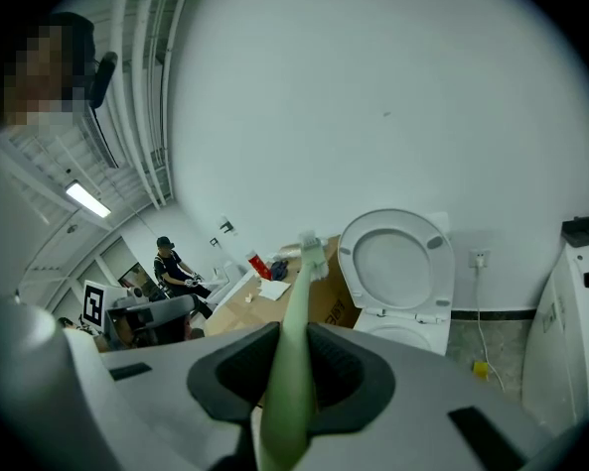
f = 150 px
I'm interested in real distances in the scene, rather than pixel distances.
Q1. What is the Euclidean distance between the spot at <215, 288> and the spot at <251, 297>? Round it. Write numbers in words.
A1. one hundred eighty-eight centimetres

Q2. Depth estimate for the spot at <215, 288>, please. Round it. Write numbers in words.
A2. two hundred nineteen centimetres

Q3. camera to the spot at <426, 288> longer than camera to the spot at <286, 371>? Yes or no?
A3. yes

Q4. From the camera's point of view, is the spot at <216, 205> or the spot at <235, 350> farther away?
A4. the spot at <216, 205>

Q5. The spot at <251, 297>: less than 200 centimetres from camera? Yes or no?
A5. yes

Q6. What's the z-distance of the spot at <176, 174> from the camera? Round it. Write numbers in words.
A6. one hundred eighty-six centimetres

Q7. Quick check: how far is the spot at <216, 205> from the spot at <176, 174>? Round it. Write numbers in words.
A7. one hundred thirteen centimetres

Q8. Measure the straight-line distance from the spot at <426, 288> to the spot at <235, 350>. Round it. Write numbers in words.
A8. fifty centimetres

